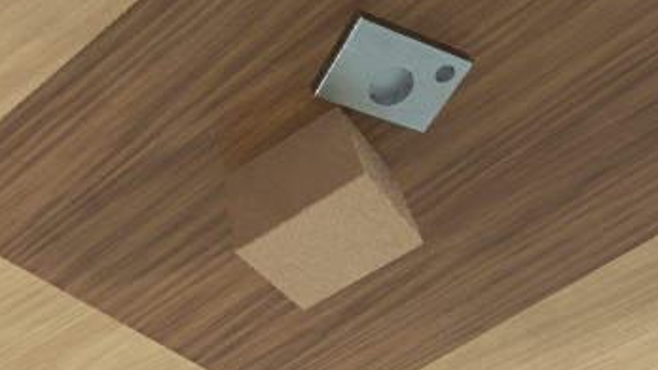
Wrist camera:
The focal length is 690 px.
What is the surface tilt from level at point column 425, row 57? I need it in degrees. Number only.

1

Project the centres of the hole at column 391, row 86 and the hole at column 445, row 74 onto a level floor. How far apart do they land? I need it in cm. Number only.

2.6

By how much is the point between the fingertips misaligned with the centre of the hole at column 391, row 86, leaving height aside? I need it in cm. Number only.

9.5

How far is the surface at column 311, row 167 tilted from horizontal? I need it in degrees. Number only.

90

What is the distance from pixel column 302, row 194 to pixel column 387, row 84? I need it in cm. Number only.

6.9

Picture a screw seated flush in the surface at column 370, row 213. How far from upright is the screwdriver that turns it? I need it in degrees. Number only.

0

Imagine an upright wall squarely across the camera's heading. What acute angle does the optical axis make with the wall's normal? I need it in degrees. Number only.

46

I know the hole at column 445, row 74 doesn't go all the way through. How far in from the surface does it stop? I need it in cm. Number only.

0.5

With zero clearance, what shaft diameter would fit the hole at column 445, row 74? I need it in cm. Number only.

1.0

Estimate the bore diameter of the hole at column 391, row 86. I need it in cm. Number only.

2.2

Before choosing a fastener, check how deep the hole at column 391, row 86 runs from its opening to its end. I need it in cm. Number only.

0.7

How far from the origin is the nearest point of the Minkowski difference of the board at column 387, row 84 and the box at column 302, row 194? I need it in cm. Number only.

0.4

